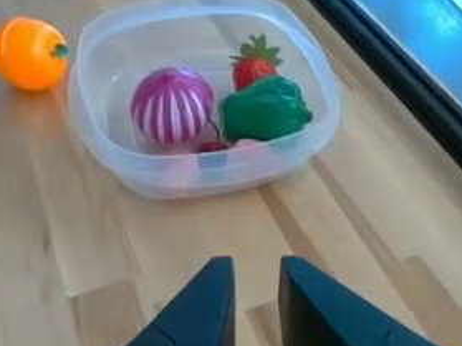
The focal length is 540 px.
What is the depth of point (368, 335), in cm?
7.2
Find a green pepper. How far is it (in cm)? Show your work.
Position in the image: (265, 113)
Edge pixels: (223, 124), (302, 97)
Size in pixels = √((302 - 223)² + (124 - 97)²) = 83 px
True size ≈ 5.4 cm
Depth = focal length × true size / size in pixels = 540 × 5.4 / 83 = 35.1 cm
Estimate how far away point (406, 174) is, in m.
0.367
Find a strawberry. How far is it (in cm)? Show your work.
Position in the image: (259, 60)
Edge pixels: (234, 68), (277, 48)
Size in pixels = √((277 - 234)² + (68 - 48)²) = 47 px
True size ≈ 3.5 cm
Depth = focal length × true size / size in pixels = 540 × 3.5 / 47 = 40.2 cm
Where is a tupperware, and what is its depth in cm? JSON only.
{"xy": [181, 30], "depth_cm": 43.3}
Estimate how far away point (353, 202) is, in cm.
35.2
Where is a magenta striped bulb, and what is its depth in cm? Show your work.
Position in the image: (171, 108)
Edge pixels: (131, 105), (212, 105)
Size in pixels = 212 - 131 = 81 px
True size ≈ 5.3 cm
Depth = focal length × true size / size in pixels = 540 × 5.3 / 81 = 35.3 cm
